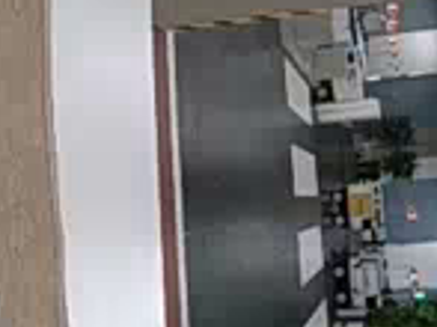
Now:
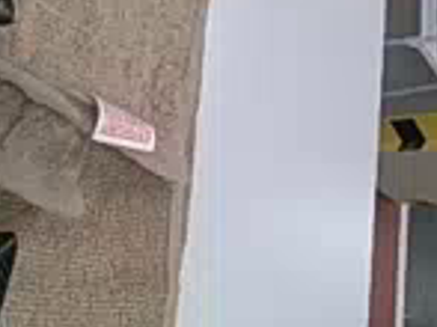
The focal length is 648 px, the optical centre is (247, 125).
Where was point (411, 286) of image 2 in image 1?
[182, 106]
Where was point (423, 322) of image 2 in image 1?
[194, 138]
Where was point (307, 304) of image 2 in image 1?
[112, 28]
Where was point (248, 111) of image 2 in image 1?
out of view
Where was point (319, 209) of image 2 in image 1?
out of view
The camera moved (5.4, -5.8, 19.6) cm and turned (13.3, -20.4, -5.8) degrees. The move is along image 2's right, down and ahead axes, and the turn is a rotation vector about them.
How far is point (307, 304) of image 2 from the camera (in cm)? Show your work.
Same point in image 1: (112, 28)
Lens distortion: small
Corrected for the turn = (112, 28) rotated by (-13.3, 20.4, 5.8) degrees = (349, 180)
Shift in y = 180 - 304 = -124 px
Pixels from centre = 180 - 125 = 55 px
Depth = (focal length · move down - pixels from centre · move ahead) / shift = (648 · (-5.8) - 55 · 19.6) / (-124) = (-3758.4 - 1078) / (-124) = -4836.4 / (-124) = 39.0 cm
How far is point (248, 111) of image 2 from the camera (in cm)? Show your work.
Same point in image 1: out of view, so can't triangulate
Depth by eye ≈ 34.1 cm
